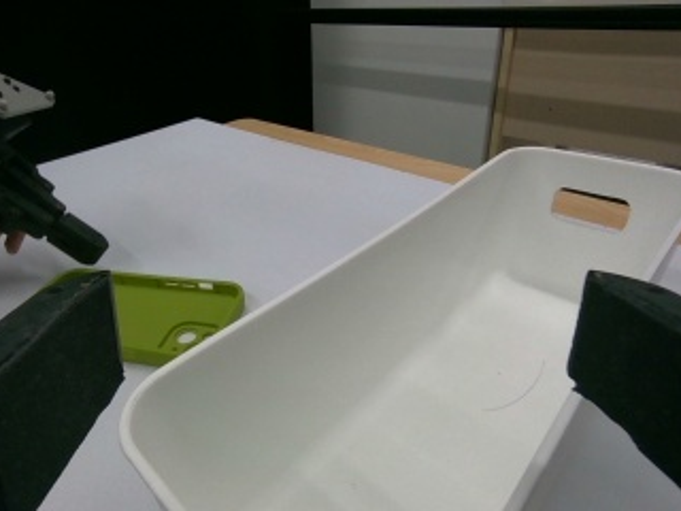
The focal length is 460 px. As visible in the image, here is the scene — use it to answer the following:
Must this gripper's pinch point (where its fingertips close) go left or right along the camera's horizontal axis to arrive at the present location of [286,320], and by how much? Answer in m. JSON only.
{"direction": "left", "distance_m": 0.020}

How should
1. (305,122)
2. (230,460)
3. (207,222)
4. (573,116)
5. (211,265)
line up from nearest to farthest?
(230,460) < (211,265) < (207,222) < (573,116) < (305,122)

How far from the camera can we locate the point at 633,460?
0.21 m

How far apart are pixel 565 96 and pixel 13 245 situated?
1.44 m

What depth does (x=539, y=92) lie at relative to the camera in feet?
4.62

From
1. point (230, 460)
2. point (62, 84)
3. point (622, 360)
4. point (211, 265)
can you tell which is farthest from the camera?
point (62, 84)

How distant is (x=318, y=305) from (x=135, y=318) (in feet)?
0.59

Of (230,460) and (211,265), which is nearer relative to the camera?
(230,460)

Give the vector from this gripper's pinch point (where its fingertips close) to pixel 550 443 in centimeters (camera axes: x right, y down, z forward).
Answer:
(5.1, 3.9, 0.4)

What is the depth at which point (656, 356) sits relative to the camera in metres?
0.08

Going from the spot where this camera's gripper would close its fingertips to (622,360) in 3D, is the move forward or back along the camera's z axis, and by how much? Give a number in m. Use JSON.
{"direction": "back", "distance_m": 0.029}

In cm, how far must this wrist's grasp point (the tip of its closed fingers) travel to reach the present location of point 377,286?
10.4

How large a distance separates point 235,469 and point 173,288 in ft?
0.60

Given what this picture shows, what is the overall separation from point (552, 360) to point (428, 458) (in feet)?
0.32

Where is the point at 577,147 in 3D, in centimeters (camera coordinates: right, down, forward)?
(69.2, -31.6, 141.1)

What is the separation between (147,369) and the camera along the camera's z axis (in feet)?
0.87

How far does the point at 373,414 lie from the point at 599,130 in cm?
139.0

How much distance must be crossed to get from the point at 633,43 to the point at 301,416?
1405 millimetres

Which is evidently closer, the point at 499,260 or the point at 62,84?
the point at 499,260

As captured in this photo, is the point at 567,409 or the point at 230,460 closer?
the point at 567,409

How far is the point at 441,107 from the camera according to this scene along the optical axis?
5.199 feet

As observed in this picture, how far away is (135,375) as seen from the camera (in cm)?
26.1

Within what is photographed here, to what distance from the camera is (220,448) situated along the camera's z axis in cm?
16.5

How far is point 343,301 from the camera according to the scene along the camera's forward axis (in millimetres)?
197

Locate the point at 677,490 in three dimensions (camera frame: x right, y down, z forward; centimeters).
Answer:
(14.0, 9.8, 20.4)

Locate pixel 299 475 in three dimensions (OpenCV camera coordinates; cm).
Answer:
(-1.9, 9.9, 20.6)

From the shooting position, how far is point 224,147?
2.006ft
